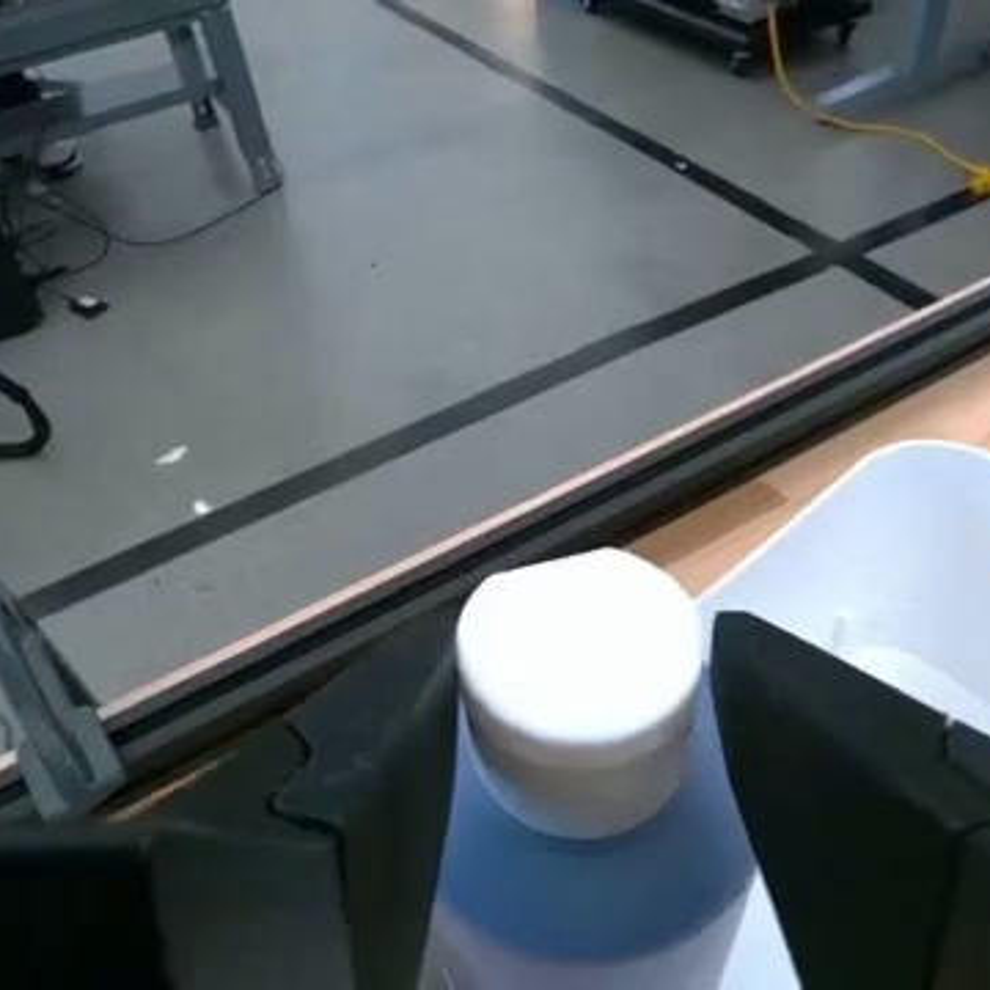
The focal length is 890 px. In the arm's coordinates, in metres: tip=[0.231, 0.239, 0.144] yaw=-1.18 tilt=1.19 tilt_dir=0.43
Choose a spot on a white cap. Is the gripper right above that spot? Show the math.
White cap: at (576, 653)
Spot straight below the gripper: (592, 658)
Gap right in the picture: about -0.001 m
Gap up in the picture: about -0.011 m
Picture right, in the arm's axes = (cos(yaw), sin(yaw)) = (cos(-1.18), sin(-1.18)) = (0.381, -0.925)
Picture up, in the arm's axes = (-sin(yaw), cos(yaw)) = (0.925, 0.381)
Move = gap right * picture right + gap up * picture up = -0.001 * (0.381, -0.925) + (-0.011) * (0.925, 0.381) = (-0.011, -0.003) m
Target = tip + move = (0.231, 0.239) + (-0.011, -0.003) = (0.220, 0.236) m
Distance to move = sqrt((-0.011)^2 + (-0.003)^2) = 0.011 m
Lined up (within 0.02 m)? 0.011 < 0.02, so yes
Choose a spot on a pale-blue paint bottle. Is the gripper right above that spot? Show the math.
Pale-blue paint bottle: at (581, 743)
Spot straight below the gripper: (592, 658)
Gap right in the picture: about -0.002 m
Gap up in the picture: about -0.021 m
Picture right, in the arm's axes = (cos(yaw), sin(yaw)) = (cos(-1.18), sin(-1.18)) = (0.381, -0.925)
Picture up, in the arm's axes = (-sin(yaw), cos(yaw)) = (0.925, 0.381)
Move = gap right * picture right + gap up * picture up = -0.002 * (0.381, -0.925) + (-0.021) * (0.925, 0.381) = (-0.020, -0.006) m
Target = tip + move = (0.231, 0.239) + (-0.020, -0.006) = (0.211, 0.233) m
Distance to move = sqrt((-0.020)^2 + (-0.006)^2) = 0.021 m
Lined up (within 0.02 m)? 0.021 >= 0.02, so no
